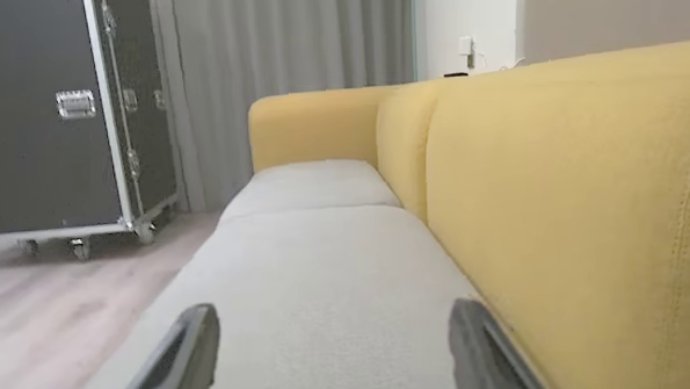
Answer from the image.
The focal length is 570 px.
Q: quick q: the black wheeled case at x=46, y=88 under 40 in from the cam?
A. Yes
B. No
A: B
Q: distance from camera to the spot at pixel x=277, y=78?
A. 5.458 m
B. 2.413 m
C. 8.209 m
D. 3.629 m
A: D
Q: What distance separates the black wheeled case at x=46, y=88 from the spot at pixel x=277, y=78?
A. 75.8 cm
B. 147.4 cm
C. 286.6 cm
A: B
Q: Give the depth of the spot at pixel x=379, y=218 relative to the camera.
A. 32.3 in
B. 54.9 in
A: B
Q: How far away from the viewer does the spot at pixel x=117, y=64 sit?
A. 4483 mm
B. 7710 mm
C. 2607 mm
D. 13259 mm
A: C
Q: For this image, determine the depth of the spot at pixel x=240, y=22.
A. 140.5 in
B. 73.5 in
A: A
